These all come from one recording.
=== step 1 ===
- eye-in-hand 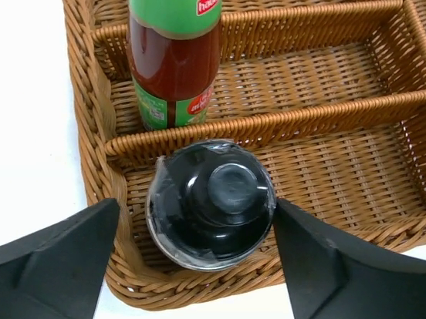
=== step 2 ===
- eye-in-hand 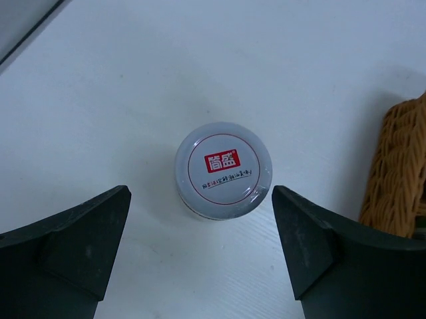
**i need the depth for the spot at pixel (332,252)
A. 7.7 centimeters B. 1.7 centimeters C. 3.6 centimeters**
A

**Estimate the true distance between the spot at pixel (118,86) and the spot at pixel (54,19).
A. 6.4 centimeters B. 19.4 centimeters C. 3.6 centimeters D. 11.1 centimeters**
D

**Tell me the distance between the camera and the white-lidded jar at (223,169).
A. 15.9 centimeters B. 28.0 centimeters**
A

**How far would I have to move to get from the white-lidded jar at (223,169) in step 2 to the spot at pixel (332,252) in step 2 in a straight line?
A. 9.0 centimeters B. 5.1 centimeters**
A

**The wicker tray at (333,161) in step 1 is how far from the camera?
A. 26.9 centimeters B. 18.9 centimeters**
A

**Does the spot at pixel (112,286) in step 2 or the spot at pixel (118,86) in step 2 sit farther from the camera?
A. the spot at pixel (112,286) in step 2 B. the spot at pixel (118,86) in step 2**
B

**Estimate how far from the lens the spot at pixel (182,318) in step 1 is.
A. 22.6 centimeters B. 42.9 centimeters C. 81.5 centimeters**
A

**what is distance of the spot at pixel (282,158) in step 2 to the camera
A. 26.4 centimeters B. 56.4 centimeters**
A

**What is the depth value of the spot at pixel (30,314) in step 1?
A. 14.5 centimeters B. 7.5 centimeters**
B

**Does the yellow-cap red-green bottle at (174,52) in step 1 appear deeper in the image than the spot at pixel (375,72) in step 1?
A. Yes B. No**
B

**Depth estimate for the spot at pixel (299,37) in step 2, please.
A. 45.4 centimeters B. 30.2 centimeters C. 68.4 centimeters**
B

